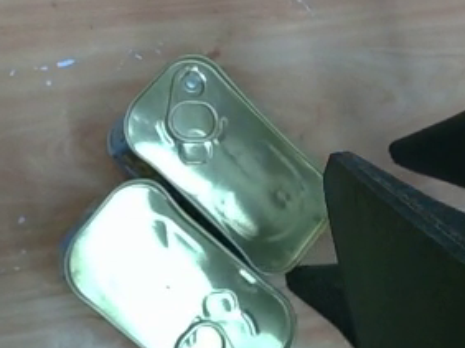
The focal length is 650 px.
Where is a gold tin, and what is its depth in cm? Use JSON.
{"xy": [144, 266], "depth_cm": 26.0}
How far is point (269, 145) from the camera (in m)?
0.287
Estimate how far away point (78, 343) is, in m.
0.292
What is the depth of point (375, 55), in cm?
37.1
